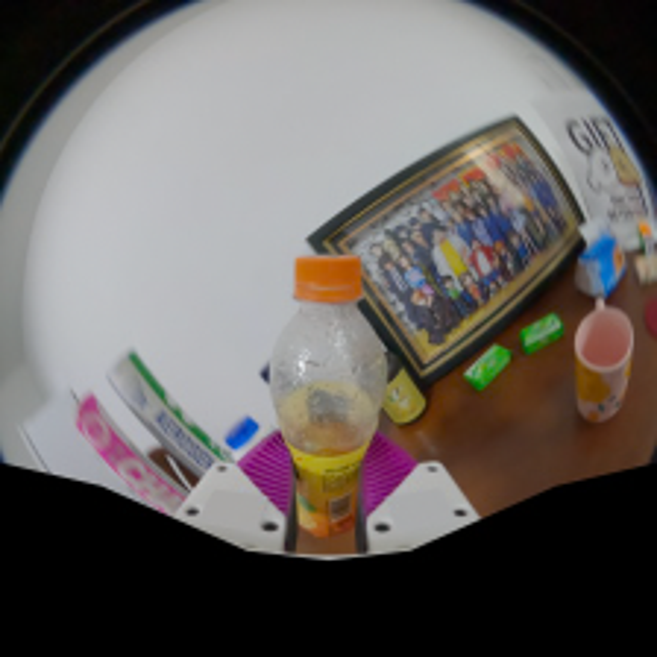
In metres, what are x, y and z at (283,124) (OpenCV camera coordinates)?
(-0.100, -0.430, 0.408)

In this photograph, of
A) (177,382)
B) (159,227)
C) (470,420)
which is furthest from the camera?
(177,382)

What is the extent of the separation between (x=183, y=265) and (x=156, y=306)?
0.441 ft

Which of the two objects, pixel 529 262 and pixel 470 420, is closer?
pixel 470 420

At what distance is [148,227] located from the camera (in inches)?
18.66

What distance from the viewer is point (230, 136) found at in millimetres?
413

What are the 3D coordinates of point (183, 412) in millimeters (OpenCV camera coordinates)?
(-219, 127, 322)

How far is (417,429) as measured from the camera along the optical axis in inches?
15.32

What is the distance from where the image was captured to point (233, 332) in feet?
1.785

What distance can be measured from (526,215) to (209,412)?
2.916 feet

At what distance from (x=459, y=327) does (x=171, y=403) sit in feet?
1.640

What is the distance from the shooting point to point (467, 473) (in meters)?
0.251

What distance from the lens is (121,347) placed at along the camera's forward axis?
56.9cm

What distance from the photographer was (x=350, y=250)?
0.434 meters

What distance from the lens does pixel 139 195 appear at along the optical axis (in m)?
0.448

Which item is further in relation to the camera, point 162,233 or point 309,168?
point 162,233

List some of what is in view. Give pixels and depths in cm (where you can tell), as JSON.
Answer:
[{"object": "wall", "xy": [206, 177], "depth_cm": 44.3}, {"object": "table", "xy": [529, 426], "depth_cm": 23.0}, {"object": "small pink translucent cup", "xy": [605, 359]}, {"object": "orange screw cap", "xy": [329, 277]}, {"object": "clear plastic bottle", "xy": [327, 388]}]

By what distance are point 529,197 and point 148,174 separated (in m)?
0.899
